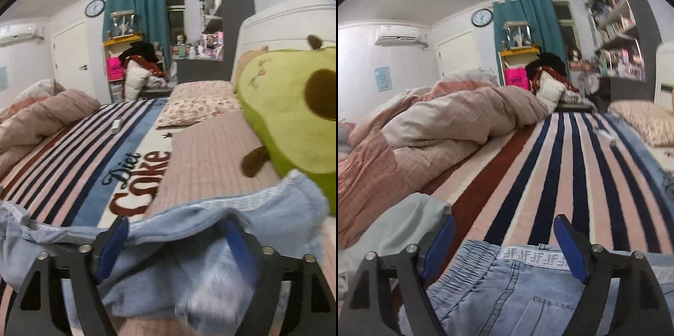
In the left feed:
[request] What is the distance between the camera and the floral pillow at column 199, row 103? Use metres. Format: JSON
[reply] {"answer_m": 0.555}
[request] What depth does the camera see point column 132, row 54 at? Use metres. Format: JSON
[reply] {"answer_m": 1.494}
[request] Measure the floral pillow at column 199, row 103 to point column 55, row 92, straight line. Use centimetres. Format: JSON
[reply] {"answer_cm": 84.6}
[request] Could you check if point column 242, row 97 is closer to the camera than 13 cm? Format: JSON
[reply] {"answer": false}
